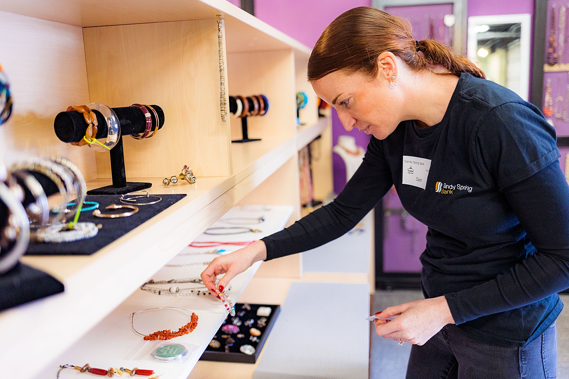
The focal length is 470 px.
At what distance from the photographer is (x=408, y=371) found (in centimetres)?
128

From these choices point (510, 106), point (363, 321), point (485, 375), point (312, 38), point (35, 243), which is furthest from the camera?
point (312, 38)

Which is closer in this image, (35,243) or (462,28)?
(35,243)

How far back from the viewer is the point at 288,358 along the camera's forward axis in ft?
4.75

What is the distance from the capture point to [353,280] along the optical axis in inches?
83.0

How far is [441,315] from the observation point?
93 centimetres

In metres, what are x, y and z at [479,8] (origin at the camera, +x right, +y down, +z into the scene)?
(1.25, -1.16, 3.03)

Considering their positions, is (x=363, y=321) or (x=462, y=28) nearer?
(x=363, y=321)

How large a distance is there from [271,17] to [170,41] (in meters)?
2.52

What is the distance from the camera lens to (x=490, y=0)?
9.85 ft

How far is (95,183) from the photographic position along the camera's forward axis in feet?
3.18

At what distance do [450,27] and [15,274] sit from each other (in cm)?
310

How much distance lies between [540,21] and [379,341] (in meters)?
2.19

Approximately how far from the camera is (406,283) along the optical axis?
3381 millimetres

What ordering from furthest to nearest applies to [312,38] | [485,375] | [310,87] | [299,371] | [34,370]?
[312,38], [310,87], [299,371], [485,375], [34,370]

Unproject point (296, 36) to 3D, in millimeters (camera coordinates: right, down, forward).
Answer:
(86, -1076, 3312)

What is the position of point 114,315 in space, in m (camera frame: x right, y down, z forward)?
(-0.39, 0.29, 1.08)

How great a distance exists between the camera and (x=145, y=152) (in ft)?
3.31

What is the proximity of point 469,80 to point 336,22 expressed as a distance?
0.29m

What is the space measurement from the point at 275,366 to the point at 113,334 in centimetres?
57

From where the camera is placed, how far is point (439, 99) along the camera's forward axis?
97 cm

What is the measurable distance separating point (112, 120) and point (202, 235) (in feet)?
2.86

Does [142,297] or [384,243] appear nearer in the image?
[142,297]
